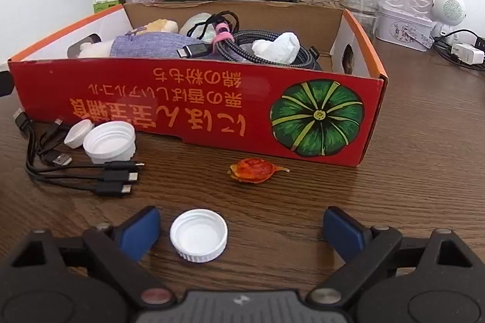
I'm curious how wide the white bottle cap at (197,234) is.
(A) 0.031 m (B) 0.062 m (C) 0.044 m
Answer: A
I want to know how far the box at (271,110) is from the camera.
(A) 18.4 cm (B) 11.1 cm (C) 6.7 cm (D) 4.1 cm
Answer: A
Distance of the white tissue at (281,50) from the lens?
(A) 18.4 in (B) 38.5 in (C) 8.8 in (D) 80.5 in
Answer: C
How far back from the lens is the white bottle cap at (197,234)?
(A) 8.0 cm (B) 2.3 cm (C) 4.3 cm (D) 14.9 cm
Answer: D
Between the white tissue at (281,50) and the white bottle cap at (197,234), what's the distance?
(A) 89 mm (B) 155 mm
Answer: B
